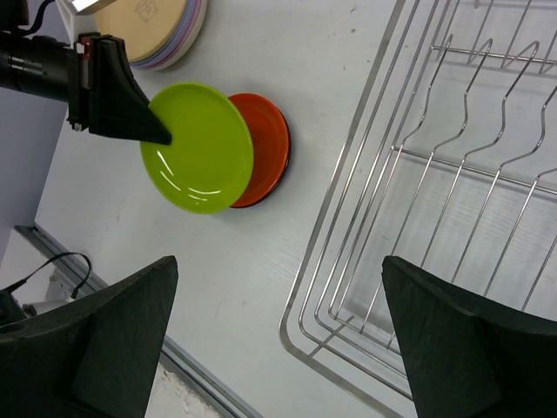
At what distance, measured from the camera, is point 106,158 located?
0.624 m

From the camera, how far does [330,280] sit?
40.1 centimetres

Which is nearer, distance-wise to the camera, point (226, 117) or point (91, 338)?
point (91, 338)

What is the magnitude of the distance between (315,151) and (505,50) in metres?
0.216

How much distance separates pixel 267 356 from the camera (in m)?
0.432

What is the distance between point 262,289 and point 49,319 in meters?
0.370

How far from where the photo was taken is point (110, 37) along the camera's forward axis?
0.356m

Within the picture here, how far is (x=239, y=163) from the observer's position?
0.401 m

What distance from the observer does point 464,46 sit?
35.0cm

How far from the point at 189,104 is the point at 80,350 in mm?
351

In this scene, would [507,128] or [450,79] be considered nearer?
[507,128]

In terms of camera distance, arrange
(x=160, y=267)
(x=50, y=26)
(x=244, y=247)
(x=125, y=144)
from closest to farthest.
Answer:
(x=160, y=267) → (x=244, y=247) → (x=125, y=144) → (x=50, y=26)

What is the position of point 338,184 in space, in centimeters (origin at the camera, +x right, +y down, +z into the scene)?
(6.6, -3.2, 40.5)

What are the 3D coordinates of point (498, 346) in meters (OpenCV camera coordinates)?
(0.045, 0.028, 0.070)

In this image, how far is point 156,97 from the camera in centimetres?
38.2

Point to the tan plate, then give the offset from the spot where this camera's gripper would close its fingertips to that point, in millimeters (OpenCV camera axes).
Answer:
(149, 24), offset (-208, -317, 385)

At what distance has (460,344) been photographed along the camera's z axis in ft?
0.277
